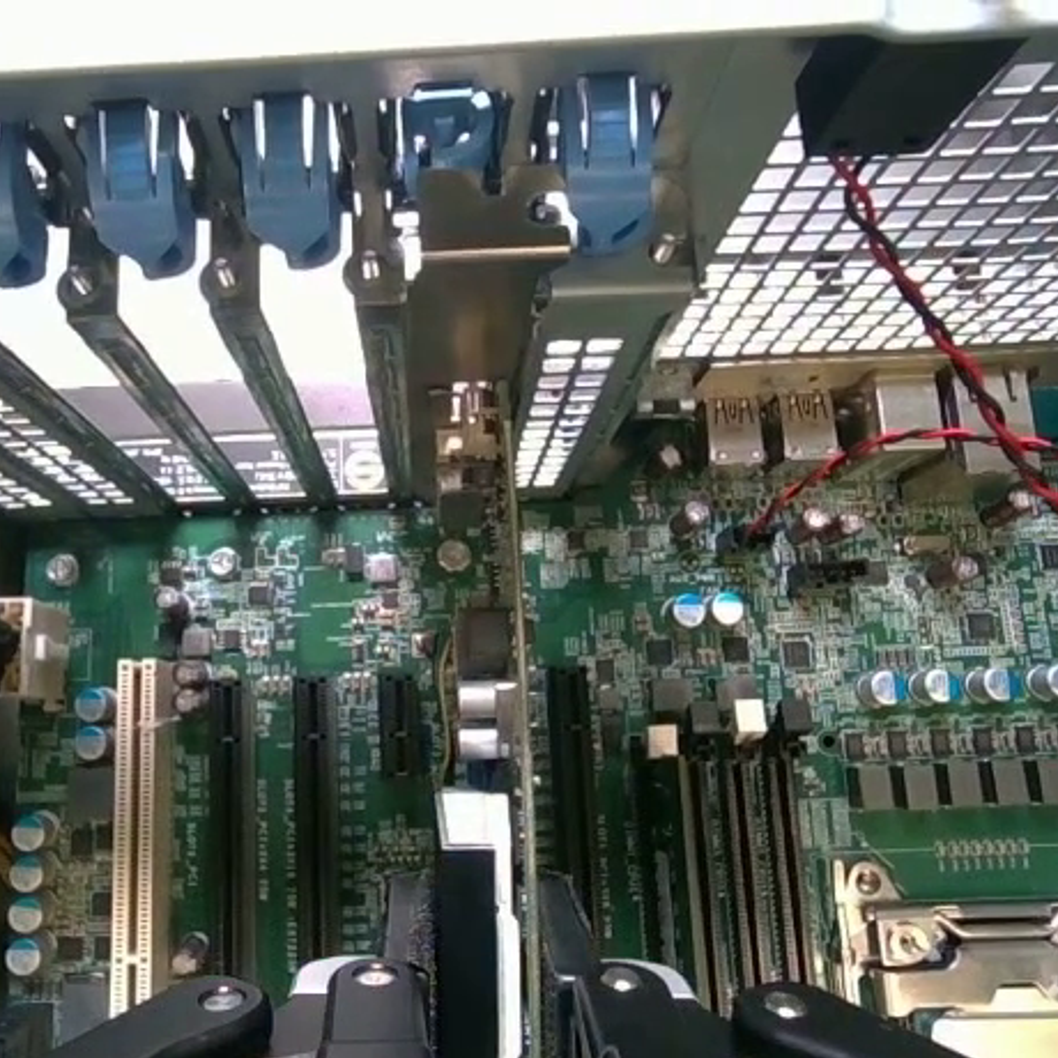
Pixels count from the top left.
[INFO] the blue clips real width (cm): 1.2
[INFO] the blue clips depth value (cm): 11.1
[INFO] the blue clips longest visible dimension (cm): 2.2
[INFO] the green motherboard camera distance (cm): 22.3
